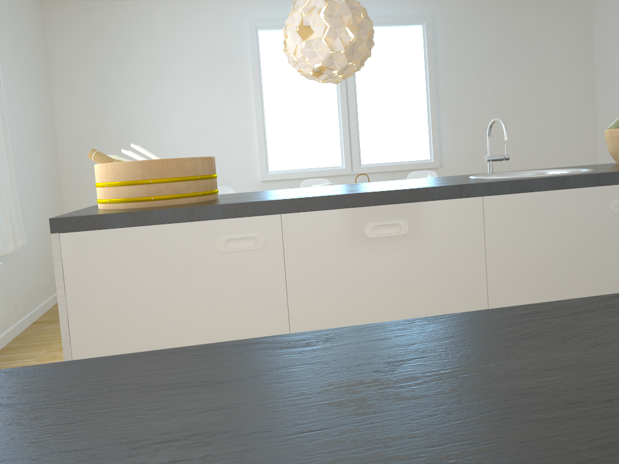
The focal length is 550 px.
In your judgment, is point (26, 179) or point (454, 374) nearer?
point (454, 374)

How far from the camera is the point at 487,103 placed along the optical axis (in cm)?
576

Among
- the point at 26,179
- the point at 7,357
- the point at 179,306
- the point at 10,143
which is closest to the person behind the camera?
the point at 179,306

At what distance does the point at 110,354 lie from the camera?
4.85ft

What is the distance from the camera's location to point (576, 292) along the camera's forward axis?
1.69m

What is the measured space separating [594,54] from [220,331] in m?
5.97

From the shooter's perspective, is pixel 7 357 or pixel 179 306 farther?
pixel 7 357

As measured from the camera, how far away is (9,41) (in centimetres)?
404

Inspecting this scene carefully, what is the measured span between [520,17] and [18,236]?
17.2ft

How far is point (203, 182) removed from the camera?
1.67 meters

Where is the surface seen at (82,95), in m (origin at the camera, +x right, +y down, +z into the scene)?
(-2.14, -1.29, 5.09)

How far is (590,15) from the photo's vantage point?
5847mm

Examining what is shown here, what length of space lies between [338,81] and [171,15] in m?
2.29

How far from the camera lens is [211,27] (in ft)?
17.1

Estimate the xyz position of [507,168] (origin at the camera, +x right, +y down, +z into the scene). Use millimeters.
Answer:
(2149, -689, 5883)

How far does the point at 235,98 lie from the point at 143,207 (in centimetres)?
397

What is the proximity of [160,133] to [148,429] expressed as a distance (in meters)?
5.32

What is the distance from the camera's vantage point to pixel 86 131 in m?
5.13

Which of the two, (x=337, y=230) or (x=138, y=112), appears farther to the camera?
(x=138, y=112)

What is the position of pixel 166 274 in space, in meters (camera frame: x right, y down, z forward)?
(-0.38, 0.11, 1.48)

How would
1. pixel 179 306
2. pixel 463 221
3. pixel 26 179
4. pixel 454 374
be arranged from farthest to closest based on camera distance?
pixel 26 179, pixel 463 221, pixel 179 306, pixel 454 374

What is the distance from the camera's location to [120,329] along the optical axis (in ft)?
4.83

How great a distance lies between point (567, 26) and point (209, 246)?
19.0 feet
